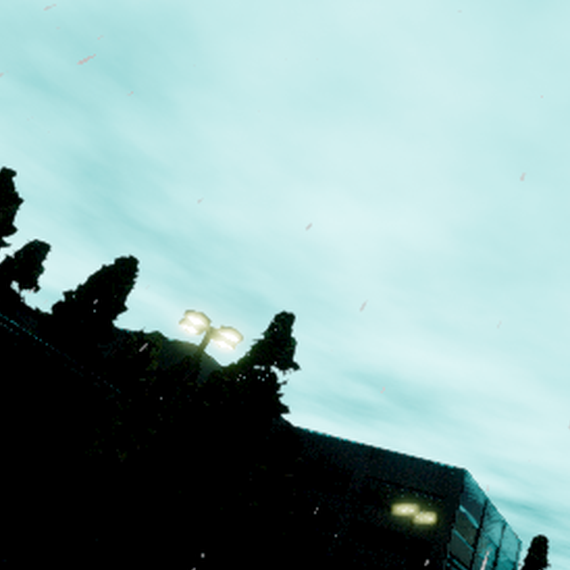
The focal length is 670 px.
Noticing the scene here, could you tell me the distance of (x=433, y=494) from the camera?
5222 centimetres

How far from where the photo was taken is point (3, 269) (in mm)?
49514

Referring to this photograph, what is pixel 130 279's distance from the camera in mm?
39436

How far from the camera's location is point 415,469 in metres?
53.9

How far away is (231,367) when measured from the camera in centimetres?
3421

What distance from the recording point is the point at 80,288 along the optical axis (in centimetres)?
3810

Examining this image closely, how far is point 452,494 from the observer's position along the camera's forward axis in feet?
168
